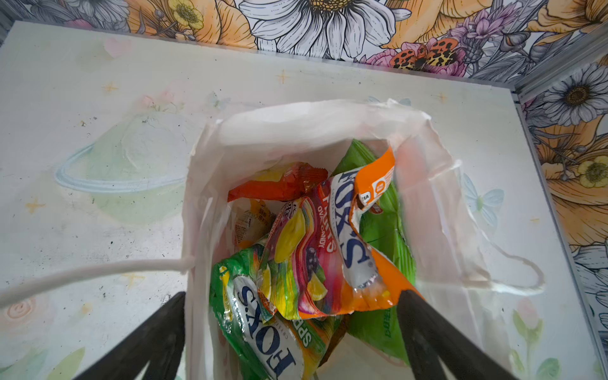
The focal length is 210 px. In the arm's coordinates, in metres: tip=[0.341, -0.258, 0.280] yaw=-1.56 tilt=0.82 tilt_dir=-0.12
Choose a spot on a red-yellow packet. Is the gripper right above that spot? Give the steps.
Red-yellow packet: pixel (328, 275)
Going straight down, the gripper lands at: (281, 291)
Offset right in the image ≈ 0.027 m
Offset up in the image ≈ 0.011 m
Image right, in the arm's axes = (cos(yaw), sin(yaw)) = (cos(-1.56), sin(-1.56)) = (0.011, -1.000)
Image up, in the arm's axes = (-sin(yaw), cos(yaw)) = (1.000, 0.011)
Move = offset right * image right + offset up * image up = 0.027 * (0.011, -1.000) + 0.011 * (1.000, 0.011) = (0.011, -0.027) m
Target = tip + move = (0.341, -0.258) + (0.011, -0.027) = (0.352, -0.285) m
Distance to move = sqrt(0.011^2 + (-0.027)^2) = 0.029 m
Lined up (within 0.02 m)? 0.029 >= 0.02, so no
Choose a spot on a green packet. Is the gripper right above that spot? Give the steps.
Green packet: pixel (383, 218)
Going straight down, the gripper lands at: (281, 291)
Offset right in the image ≈ 0.085 m
Offset up in the image ≈ 0.051 m
Image right, in the arm's axes = (cos(yaw), sin(yaw)) = (cos(-1.56), sin(-1.56)) = (0.011, -1.000)
Image up, in the arm's axes = (-sin(yaw), cos(yaw)) = (1.000, 0.011)
Move = offset right * image right + offset up * image up = 0.085 * (0.011, -1.000) + 0.051 * (1.000, 0.011) = (0.052, -0.084) m
Target = tip + move = (0.341, -0.258) + (0.052, -0.084) = (0.393, -0.342) m
Distance to move = sqrt(0.052^2 + (-0.084)^2) = 0.099 m
Lined up (within 0.02 m)? 0.099 >= 0.02, so no
